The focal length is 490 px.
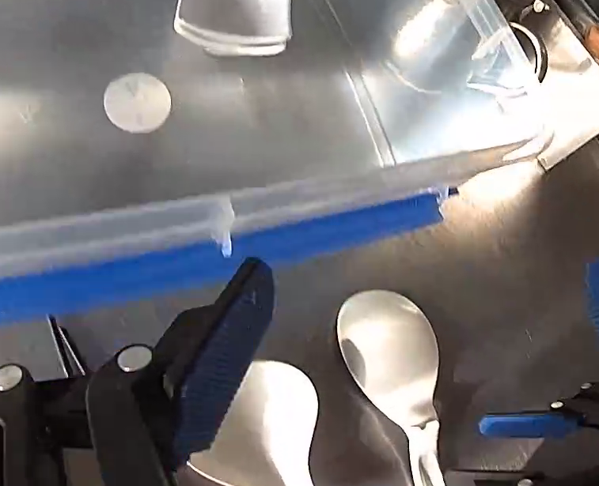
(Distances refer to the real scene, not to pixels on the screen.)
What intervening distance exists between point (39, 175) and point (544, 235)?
0.432m

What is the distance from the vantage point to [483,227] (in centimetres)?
40.8

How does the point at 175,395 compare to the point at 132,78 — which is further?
the point at 132,78

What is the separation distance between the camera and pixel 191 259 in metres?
0.190

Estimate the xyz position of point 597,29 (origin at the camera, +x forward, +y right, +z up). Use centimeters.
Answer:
(35.7, 27.1, 19.3)

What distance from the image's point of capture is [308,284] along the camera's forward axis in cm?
33.7

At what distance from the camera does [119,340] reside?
28.0 cm

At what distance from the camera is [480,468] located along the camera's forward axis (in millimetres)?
317

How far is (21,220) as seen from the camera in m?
0.276

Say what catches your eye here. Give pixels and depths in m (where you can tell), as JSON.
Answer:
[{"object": "clear plastic bin", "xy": [178, 224]}, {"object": "paddles", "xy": [392, 359], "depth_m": 0.326}]

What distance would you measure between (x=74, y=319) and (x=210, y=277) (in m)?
0.133

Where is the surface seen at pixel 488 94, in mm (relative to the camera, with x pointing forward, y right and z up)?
(317, 133, 105)

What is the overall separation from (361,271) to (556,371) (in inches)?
7.68

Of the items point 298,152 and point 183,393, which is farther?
point 298,152

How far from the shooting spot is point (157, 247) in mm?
180

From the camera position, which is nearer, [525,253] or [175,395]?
[175,395]

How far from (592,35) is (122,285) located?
0.433 m

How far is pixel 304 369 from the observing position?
312mm
